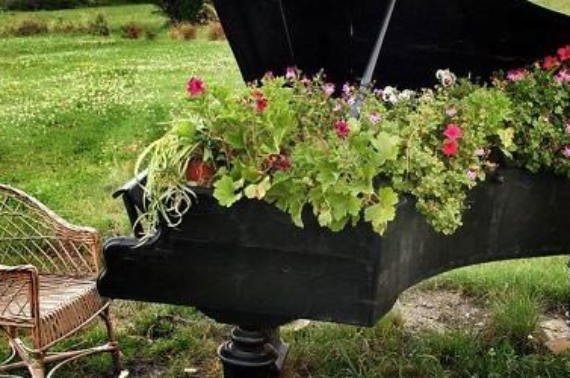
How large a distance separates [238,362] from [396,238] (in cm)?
125

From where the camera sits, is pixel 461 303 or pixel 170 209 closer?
pixel 170 209

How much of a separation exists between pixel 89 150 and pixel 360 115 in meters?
9.53

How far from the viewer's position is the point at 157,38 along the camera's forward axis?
3031 centimetres

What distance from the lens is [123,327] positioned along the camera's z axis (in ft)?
22.0

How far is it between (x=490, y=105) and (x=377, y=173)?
1063 millimetres

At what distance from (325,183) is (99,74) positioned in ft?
59.1

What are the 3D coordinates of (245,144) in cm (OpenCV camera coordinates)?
(-17, -19, 364)

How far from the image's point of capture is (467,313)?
668 cm

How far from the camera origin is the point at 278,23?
15.4 feet

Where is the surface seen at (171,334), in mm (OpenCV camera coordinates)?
(-877, 1139, 6586)

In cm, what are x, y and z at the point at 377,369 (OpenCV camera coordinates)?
(62, 121, 554)

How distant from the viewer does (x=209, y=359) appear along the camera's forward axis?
615 centimetres

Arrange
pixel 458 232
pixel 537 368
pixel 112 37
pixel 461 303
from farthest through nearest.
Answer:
pixel 112 37, pixel 461 303, pixel 537 368, pixel 458 232

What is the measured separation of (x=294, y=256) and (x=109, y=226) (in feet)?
18.9

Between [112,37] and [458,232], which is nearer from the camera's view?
[458,232]

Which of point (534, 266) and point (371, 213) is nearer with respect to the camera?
point (371, 213)

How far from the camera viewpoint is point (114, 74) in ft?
67.0

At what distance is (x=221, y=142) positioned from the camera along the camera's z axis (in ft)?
12.1

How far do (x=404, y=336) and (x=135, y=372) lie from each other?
6.43 ft

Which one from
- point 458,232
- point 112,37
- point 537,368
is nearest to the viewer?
point 458,232

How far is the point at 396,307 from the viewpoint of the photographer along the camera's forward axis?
6711mm

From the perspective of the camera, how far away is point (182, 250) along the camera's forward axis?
148 inches
